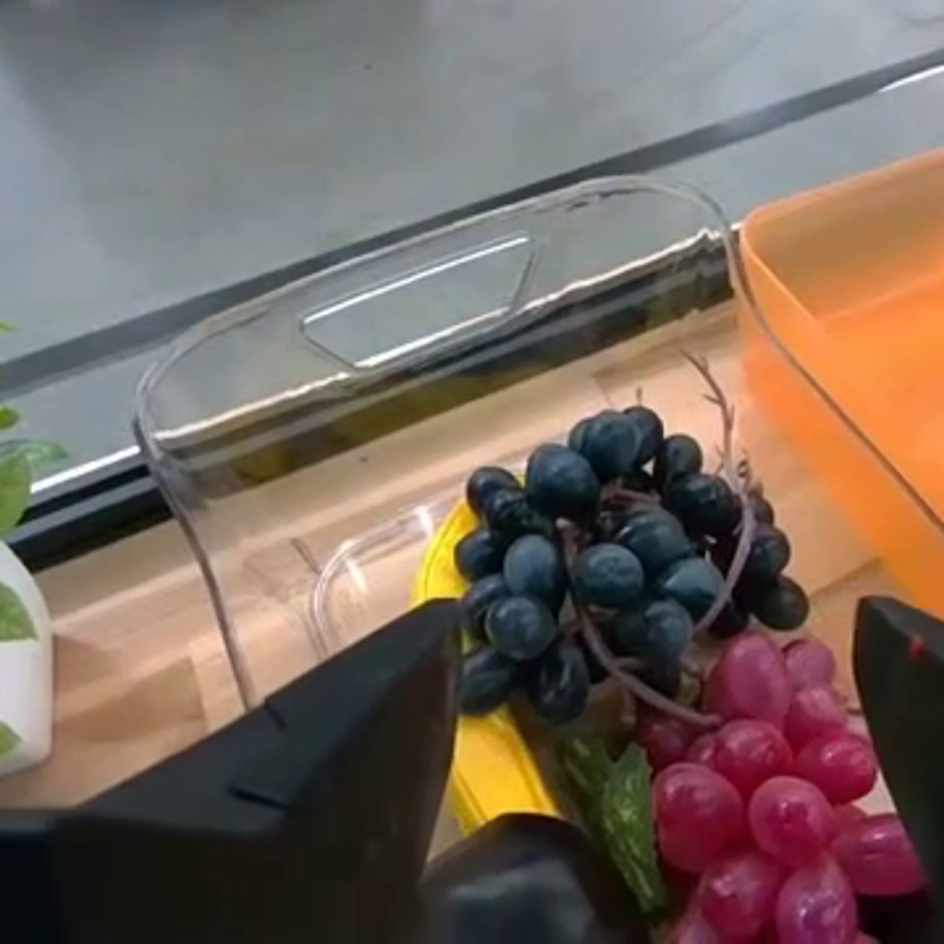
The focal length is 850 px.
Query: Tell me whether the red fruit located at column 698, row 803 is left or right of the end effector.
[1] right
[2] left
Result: [1] right
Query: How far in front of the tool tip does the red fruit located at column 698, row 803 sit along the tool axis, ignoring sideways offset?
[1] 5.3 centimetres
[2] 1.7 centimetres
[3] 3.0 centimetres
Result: [1] 5.3 centimetres
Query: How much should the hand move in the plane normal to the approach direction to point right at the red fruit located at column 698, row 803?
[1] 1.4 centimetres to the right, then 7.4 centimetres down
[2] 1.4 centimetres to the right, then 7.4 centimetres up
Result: [1] 1.4 centimetres to the right, then 7.4 centimetres down
